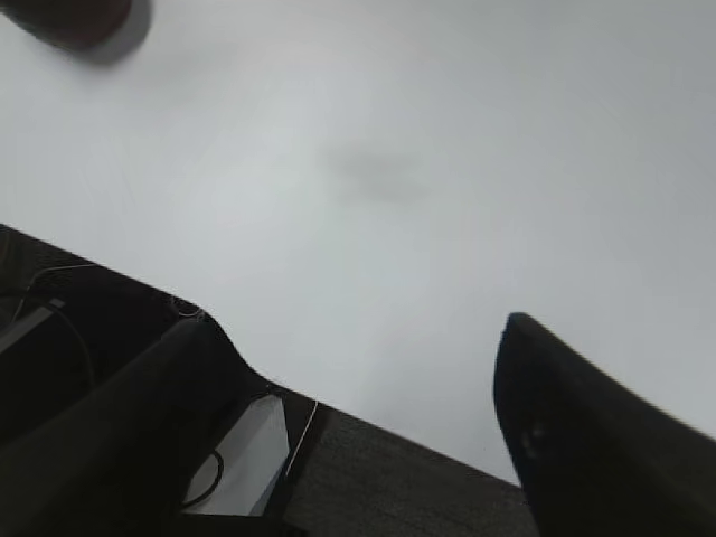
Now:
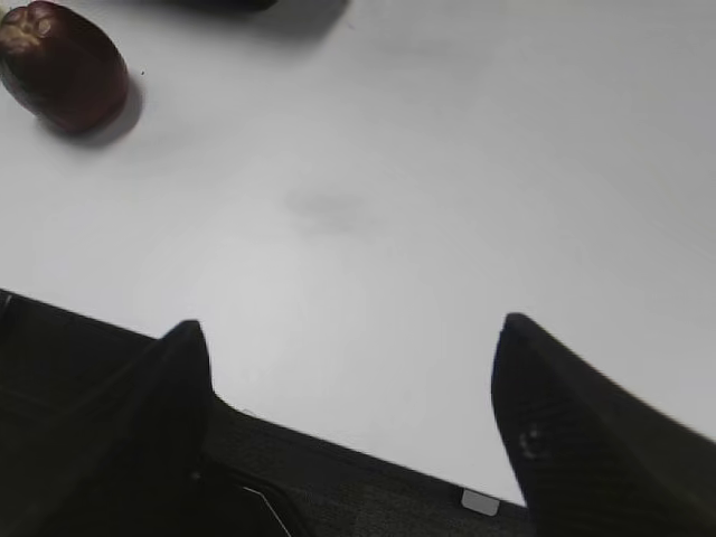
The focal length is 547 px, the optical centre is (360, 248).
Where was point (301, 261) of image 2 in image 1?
[334, 232]
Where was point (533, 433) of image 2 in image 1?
on the gripper
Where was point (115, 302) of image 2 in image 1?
[138, 258]
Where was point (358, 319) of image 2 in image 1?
[390, 304]
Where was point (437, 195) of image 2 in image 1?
[493, 168]
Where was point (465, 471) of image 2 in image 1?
[479, 461]
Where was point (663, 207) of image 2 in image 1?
out of view
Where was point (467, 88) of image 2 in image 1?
[550, 23]
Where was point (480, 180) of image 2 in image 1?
[545, 154]
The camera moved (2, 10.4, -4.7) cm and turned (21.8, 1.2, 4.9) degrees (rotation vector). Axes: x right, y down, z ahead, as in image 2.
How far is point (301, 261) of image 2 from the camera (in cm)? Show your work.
In image 1: (334, 232)
Lens distortion: small
With the camera's turn undone = (334, 232) rotated by (-21.8, -1.2, -4.9) degrees = (328, 451)
Parallax in y = 451 - 261 = 190 px
Pixels from centre = 451 - 248 = 203 px
Depth = (focal length · move down - pixels from centre · move ahead) / parallax = (547 · 10.4 - 203 · (-4.7)) / 190 = (5688.8 - (-954.1)) / 190 = 6642.9 / 190 = 35.0 cm
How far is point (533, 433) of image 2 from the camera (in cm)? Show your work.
In image 1: it moves with the camera, so can't triangulate
Estimated depth ≈ 10.0 cm
